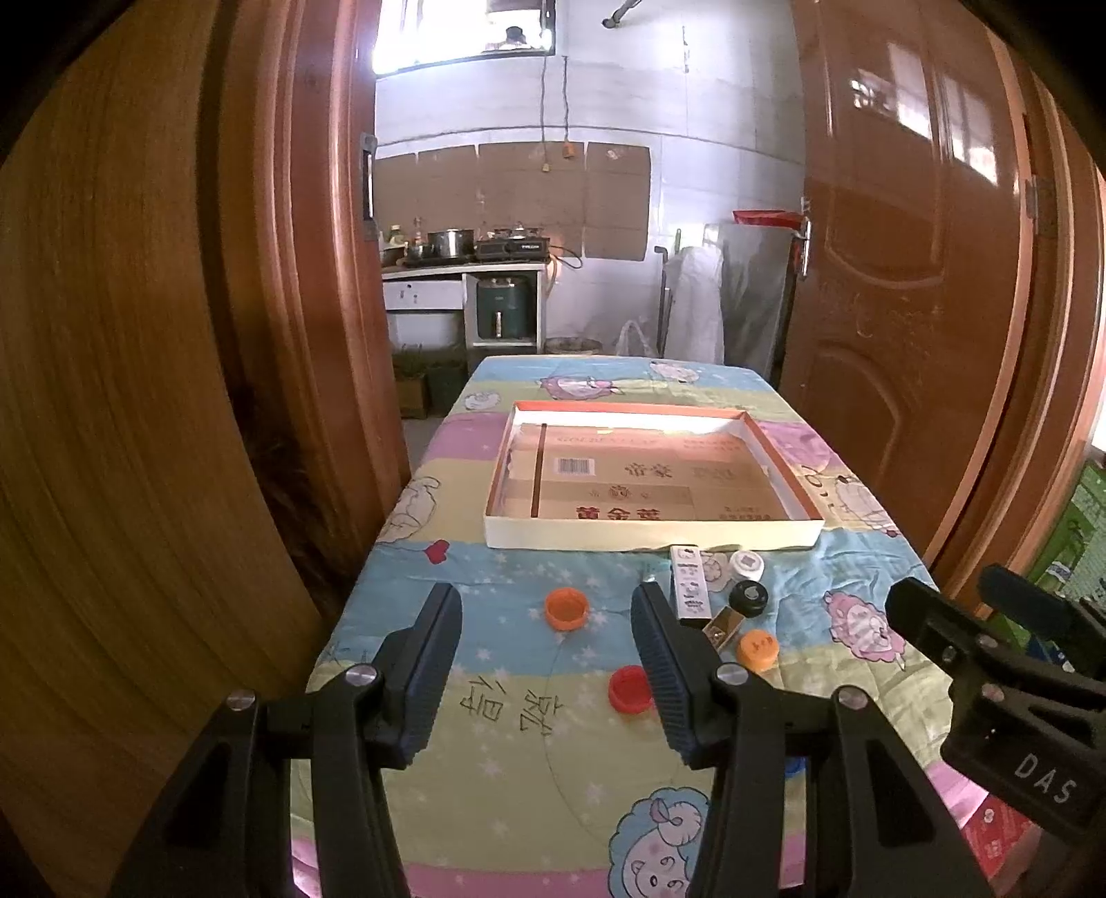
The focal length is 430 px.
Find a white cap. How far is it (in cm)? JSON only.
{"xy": [746, 566], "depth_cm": 30.9}
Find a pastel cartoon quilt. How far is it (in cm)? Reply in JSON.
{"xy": [536, 790], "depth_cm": 18.4}
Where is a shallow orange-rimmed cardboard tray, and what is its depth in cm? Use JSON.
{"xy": [585, 475], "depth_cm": 42.6}
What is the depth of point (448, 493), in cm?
40.4
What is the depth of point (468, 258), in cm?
163.5
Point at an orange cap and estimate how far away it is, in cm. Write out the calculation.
Location: (566, 606)
Edges: (545, 609), (588, 609)
Size in the image = 588 - 545 = 43 px
True size ~ 3.0 cm
Distance from the camera = focal length * true size / size in the image = 430 * 3.0 / 43 = 30.0 cm
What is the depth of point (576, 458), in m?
0.453
